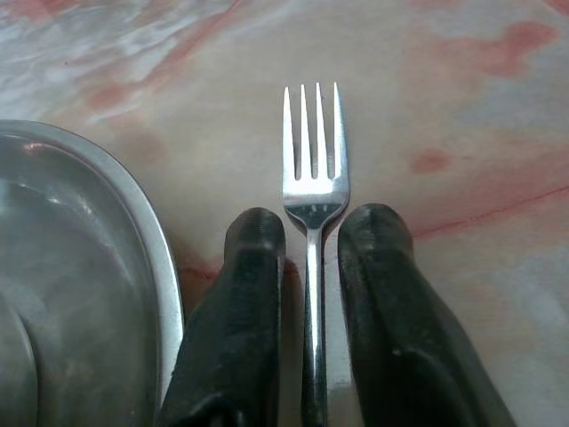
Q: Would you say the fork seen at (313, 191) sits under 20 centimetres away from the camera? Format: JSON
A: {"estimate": true}
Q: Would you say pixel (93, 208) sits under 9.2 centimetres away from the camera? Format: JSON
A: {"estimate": false}
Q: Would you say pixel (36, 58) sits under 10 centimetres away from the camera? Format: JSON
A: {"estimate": false}
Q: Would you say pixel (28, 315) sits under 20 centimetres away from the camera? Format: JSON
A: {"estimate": true}
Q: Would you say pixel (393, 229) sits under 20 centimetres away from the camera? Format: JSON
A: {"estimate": true}
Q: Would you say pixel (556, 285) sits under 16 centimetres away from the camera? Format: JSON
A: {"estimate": true}
